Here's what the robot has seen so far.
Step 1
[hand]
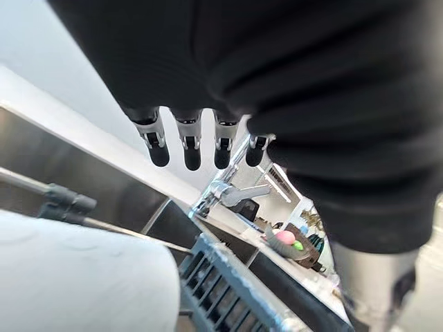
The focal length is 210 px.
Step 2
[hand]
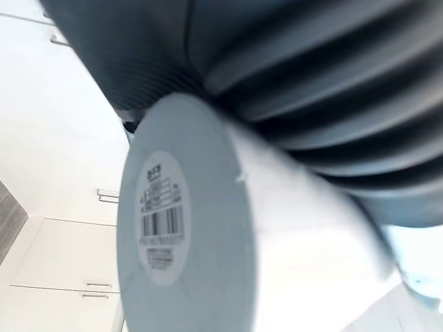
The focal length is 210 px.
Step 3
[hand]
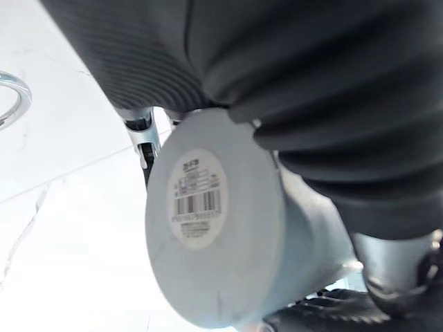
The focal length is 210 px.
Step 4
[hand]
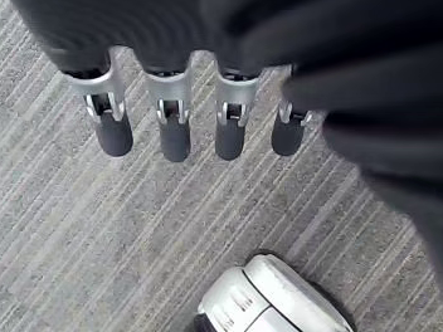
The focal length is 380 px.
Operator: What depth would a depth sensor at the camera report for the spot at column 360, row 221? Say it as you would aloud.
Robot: Nineteen inches
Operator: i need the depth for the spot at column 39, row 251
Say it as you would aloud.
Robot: Twenty-one inches
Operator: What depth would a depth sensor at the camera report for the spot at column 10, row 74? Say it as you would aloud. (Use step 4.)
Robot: Twenty-one inches
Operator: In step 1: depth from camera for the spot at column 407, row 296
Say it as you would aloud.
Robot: Four inches
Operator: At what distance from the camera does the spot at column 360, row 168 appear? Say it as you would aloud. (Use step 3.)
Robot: Two inches
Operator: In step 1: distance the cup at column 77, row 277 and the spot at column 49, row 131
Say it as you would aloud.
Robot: Ten inches
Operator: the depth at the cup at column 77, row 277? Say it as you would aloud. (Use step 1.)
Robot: Three inches
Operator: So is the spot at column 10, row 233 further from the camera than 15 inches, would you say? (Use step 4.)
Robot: Yes
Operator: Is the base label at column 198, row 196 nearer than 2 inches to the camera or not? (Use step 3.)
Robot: No
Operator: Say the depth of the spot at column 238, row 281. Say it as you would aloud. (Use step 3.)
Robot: Three inches
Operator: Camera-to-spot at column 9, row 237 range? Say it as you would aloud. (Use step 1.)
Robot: Three inches
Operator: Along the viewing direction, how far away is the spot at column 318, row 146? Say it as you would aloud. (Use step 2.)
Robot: Two inches
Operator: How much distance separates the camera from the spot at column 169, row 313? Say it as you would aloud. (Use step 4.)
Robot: Twenty-one inches
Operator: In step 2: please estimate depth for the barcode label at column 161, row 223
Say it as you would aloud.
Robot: Three inches
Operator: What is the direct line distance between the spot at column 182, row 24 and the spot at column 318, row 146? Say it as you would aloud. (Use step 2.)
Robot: Two inches
